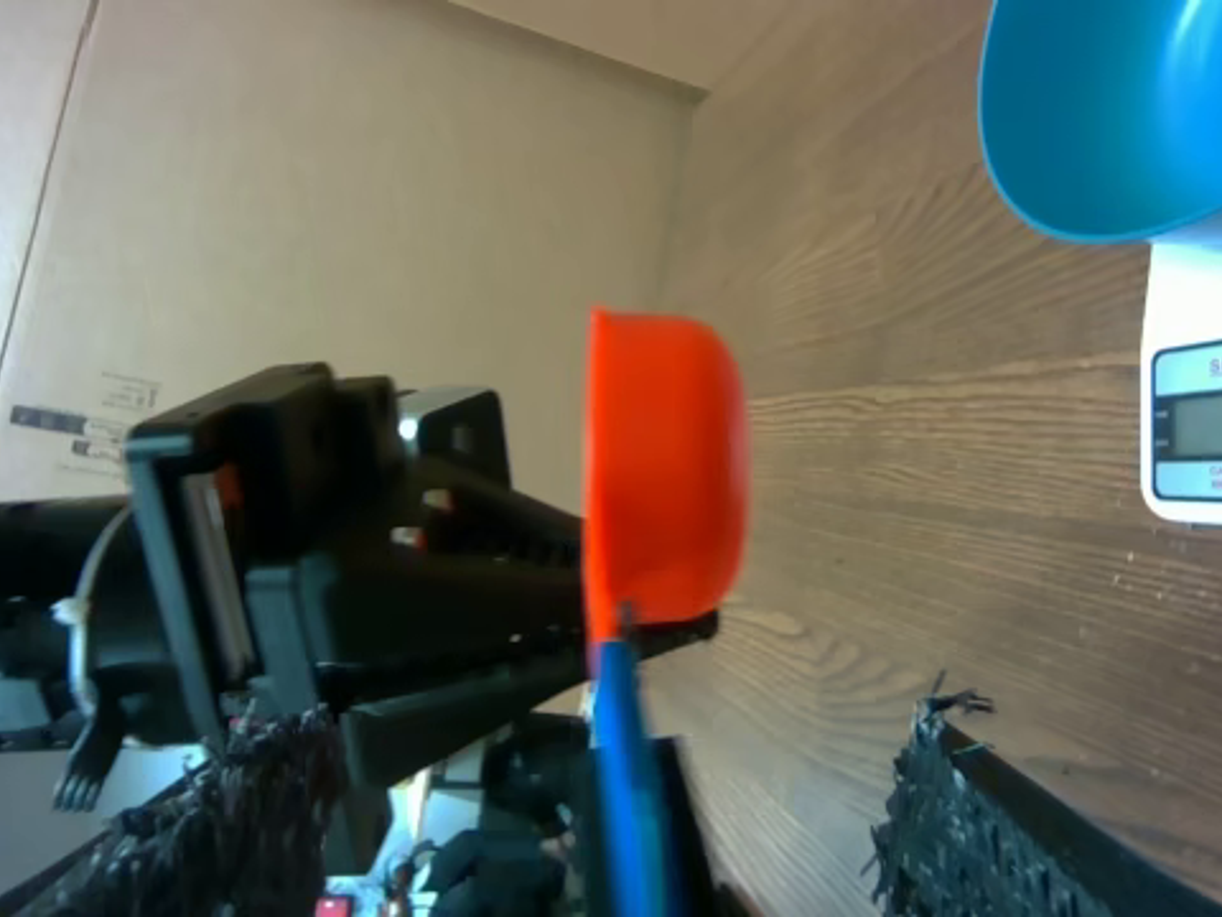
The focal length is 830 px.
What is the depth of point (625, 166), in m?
0.934
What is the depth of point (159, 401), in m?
0.791
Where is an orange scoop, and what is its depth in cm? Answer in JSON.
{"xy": [668, 454], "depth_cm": 13.9}
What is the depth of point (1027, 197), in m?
0.273
